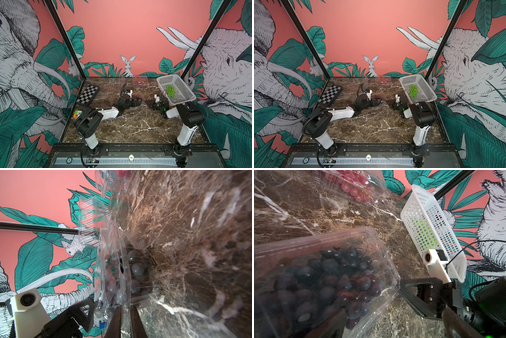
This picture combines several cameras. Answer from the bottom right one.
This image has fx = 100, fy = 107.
Q: gripper pushed 20 cm where it points... still short of the basket at pixel column 431, row 224?
A: yes
Q: To point my fingers straight at the basket at pixel column 431, row 224, up or down in my image?
A: up
Q: Should the TCP slide left or right to align with the basket at pixel column 431, row 224?
A: right
